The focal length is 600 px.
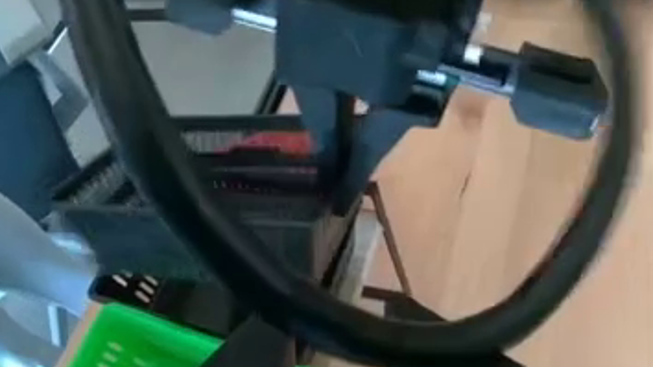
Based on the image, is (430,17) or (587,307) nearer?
(430,17)

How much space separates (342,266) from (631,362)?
25.2 cm

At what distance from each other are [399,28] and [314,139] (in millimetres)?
73

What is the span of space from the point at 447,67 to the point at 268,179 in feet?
0.336

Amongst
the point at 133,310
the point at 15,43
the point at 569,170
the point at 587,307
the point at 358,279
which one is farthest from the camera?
the point at 15,43

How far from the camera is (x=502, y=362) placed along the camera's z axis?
0.252 feet

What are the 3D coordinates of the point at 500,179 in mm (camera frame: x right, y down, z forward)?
(167, -3, 586)

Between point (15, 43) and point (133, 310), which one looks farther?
point (15, 43)

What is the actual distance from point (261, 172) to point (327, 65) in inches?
3.44

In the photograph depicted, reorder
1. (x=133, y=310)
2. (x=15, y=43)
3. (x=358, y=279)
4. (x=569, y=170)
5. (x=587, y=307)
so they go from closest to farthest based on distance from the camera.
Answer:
(x=133, y=310) < (x=358, y=279) < (x=587, y=307) < (x=569, y=170) < (x=15, y=43)

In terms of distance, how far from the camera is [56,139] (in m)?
1.176

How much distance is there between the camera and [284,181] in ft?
0.949

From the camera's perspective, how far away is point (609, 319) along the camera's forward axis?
0.483m

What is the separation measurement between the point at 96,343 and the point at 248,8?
0.224 m

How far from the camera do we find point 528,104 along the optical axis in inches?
9.90

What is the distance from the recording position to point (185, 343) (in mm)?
342

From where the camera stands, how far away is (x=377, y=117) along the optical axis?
0.251 m

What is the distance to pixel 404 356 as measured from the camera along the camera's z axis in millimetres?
78

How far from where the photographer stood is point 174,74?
1.987 metres

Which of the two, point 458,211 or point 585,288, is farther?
point 458,211

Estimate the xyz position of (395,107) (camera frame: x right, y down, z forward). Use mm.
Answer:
(27, -30, 242)

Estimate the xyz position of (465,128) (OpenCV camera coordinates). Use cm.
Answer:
(14.3, -5.7, 63.3)

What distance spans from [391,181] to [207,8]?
1.314ft
